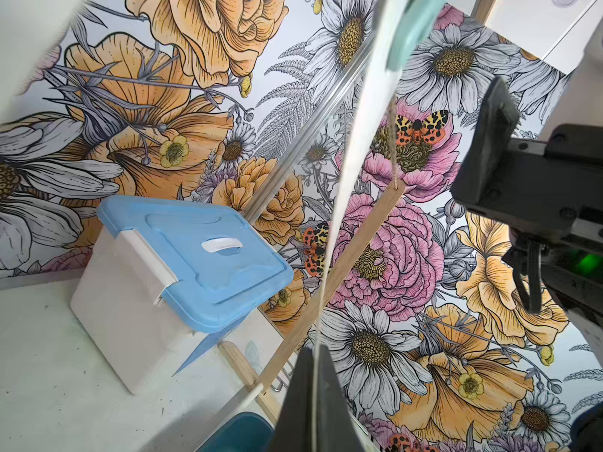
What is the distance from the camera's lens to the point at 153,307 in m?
0.341

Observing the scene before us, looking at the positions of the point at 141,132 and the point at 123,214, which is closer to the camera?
the point at 123,214

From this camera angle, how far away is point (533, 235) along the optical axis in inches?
7.43

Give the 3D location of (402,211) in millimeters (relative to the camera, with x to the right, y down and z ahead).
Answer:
(286, -38, 696)

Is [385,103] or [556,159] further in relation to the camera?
[556,159]

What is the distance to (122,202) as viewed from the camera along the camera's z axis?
37.5 centimetres

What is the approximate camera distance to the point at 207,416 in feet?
1.391

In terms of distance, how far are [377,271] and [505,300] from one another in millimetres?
317

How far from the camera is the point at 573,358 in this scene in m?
0.562

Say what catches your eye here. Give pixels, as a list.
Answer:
- string (393, 148)

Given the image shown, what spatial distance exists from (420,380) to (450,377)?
0.244ft

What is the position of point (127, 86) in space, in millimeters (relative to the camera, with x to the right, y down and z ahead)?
(-240, -182, 362)

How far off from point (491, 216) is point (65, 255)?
2.022ft

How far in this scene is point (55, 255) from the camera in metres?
0.450

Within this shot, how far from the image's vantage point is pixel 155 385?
398 mm

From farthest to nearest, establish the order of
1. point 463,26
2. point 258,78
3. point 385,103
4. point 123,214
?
point 463,26 → point 258,78 → point 123,214 → point 385,103

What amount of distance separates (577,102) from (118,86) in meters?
0.493

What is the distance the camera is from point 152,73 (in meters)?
0.375
